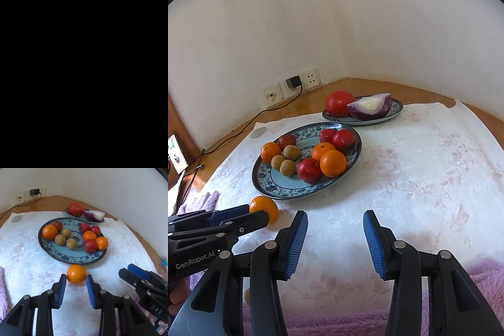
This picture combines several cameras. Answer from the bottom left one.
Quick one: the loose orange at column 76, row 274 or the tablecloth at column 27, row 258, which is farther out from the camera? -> The tablecloth is farther.
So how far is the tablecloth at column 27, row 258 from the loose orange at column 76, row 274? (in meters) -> 0.107 m or so.
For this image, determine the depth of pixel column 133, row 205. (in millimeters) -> Around 385 mm.
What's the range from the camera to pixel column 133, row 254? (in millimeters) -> Close to 260 mm.
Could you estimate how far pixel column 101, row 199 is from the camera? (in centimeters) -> 46.5 cm from the camera.
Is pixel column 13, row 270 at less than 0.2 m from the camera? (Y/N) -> Y
